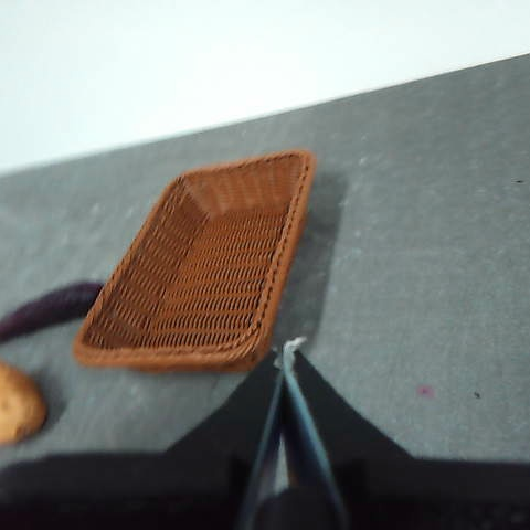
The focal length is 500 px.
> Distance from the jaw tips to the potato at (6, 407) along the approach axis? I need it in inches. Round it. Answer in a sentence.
For the fingertips to be even with the potato at (6, 407), the arm must advance 10in.
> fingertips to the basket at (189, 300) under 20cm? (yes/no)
no
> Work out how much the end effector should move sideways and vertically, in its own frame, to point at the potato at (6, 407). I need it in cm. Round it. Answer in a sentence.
The sideways and vertical offset from the gripper's axis to the potato at (6, 407) is 25cm left and 21cm down.
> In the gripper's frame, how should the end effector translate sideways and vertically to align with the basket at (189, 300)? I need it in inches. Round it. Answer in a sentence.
The in-plane displacement from the gripper axis to the basket at (189, 300) amounts to 4in left and 6in down.
